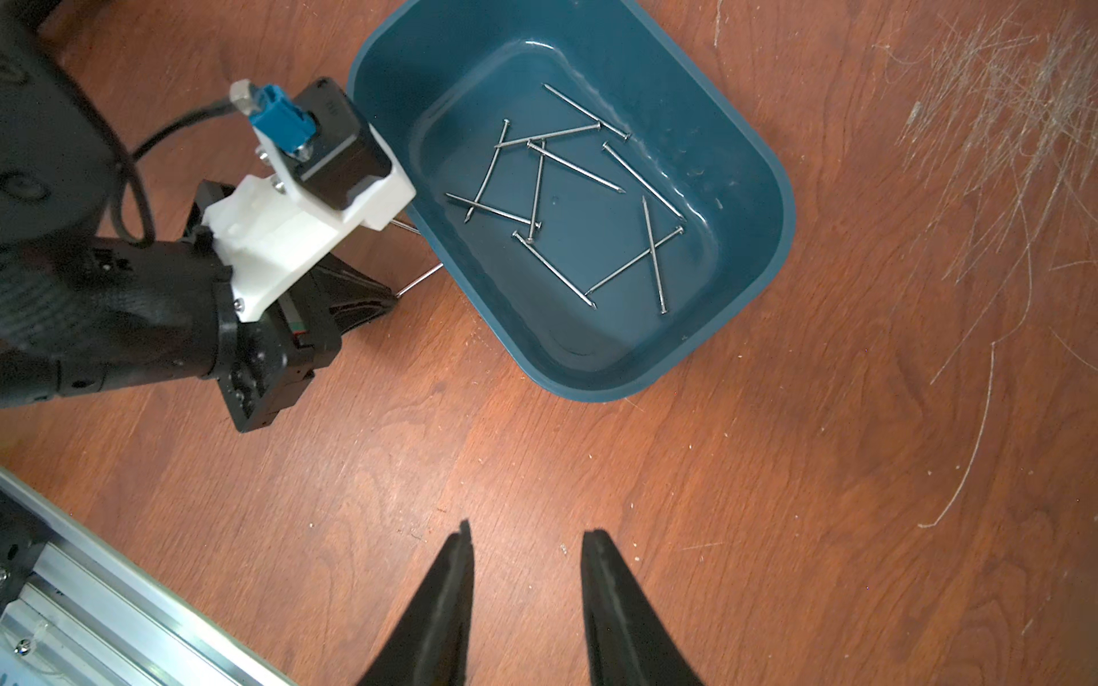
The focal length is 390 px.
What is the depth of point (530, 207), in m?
0.268
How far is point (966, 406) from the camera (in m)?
0.236
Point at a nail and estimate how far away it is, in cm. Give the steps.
Location: (532, 146)
Edge pixels: (527, 143), (624, 193)
Size in pixels = sqrt((624 - 527)**2 + (193 - 143)**2) = 109 px
Real size ~ 7.5 cm
Depth = focal length * real size / size in pixels = 390 * 7.5 / 109 = 26.8 cm
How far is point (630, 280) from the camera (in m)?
0.258
